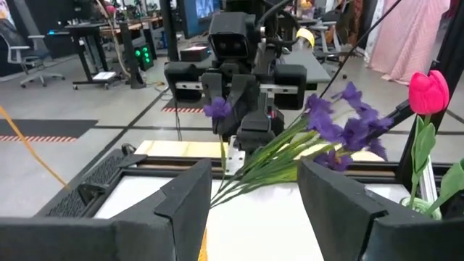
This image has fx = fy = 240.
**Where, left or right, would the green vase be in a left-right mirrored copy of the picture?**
left

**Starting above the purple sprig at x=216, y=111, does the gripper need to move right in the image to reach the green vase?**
yes

